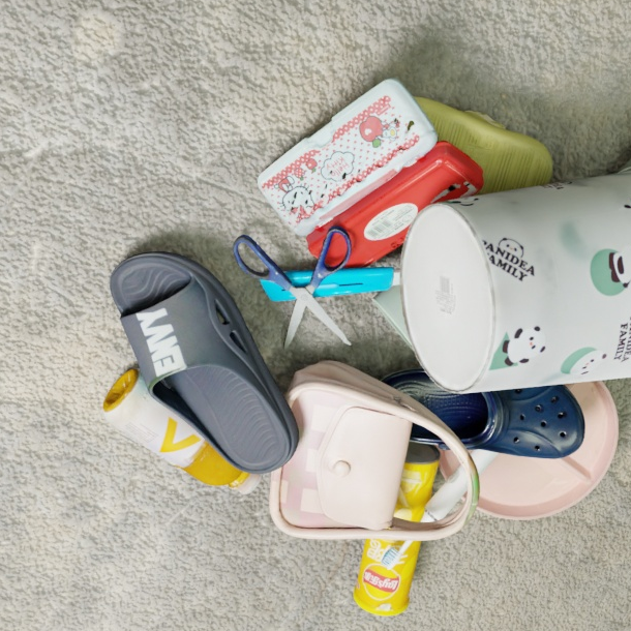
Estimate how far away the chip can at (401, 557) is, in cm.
116.0
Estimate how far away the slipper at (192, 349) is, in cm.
95.6
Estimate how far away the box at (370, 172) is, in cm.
96.8
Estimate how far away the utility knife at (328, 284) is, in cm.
102.1
